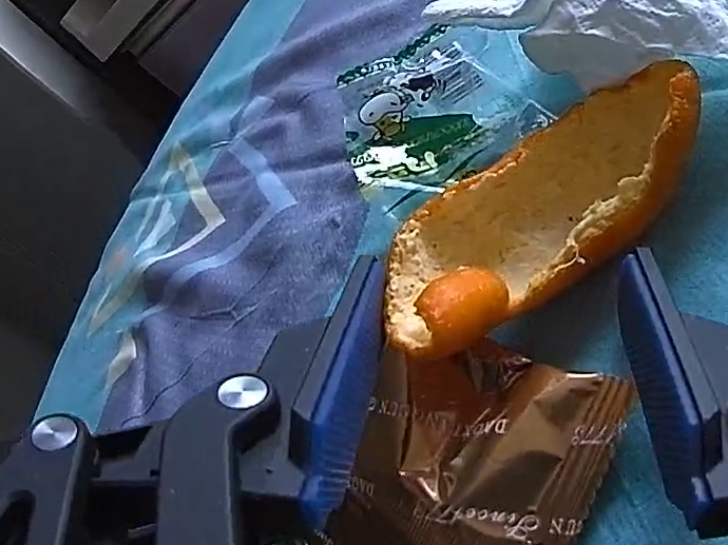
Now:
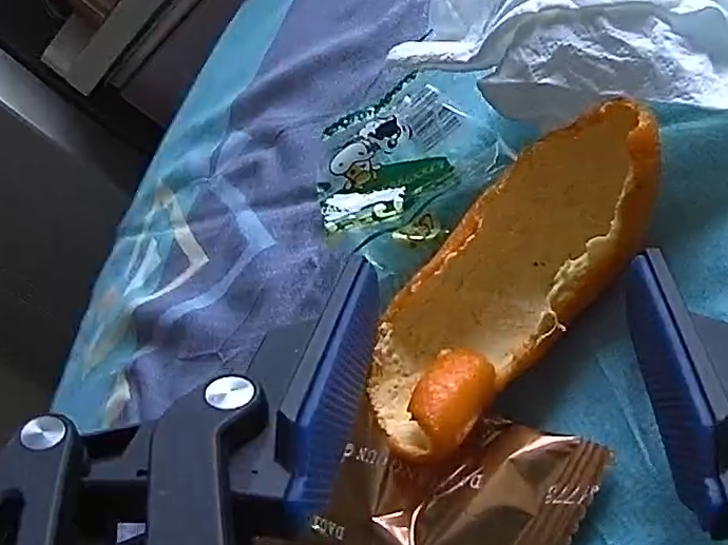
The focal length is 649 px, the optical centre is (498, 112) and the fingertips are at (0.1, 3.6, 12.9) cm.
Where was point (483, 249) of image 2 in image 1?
[520, 193]
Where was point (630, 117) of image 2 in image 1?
[674, 68]
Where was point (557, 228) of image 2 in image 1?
[597, 184]
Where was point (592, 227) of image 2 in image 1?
[627, 175]
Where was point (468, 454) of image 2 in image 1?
[491, 397]
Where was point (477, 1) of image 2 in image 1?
out of view
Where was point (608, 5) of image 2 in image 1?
out of view
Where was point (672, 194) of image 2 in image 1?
[709, 156]
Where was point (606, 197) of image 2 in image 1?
[647, 152]
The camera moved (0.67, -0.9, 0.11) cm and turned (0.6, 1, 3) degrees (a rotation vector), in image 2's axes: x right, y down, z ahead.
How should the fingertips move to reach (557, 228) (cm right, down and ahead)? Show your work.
Match in image 1: (597, 184)
Lens distortion: small
Corrected for the turn = (597, 184) rotated by (-0.6, -1, -3) degrees = (589, 186)
Shift in y = 186 - 228 = -42 px
Pixels from centre = 186 - 112 = 74 px
Depth = (focal length · move down - pixels from centre · move ahead) / shift = (649 · (-0.9) - 74 · 0.11) / (-42) = (-584.1 - 8.14) / (-42) = -592.24 / (-42) = 14.1 cm
Right of the camera = (x - centre x) · depth / focal length = (557 - 498) · 14.1 / 649 = 1.3 cm
Down from the camera = (y - centre y) · depth / focal length = (228 - 112) · 14.1 / 649 = 2.5 cm
From the fingertips = (right, down, depth) - fingertips = (1.3, 2.5, 14.1) - (0.1, 3.6, 12.9) = (1.2, -1.1, 1.2) cm
Would closing now pinch that exact spot? maybe
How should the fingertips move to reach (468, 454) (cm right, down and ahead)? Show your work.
Match in image 1: (491, 397)
Lens distortion: too large to triangulate
Depth by eye ≈ 11.5 cm
Right of the camera ≈ -0.6 cm
Down from the camera ≈ 6.8 cm
From the fingertips = (right, down, depth) - fingertips = (-0.6, 6.8, 11.5) - (0.1, 3.6, 12.9) = (-0.7, 3.2, -1.4) cm
Would closing now pinch that exact spot? no
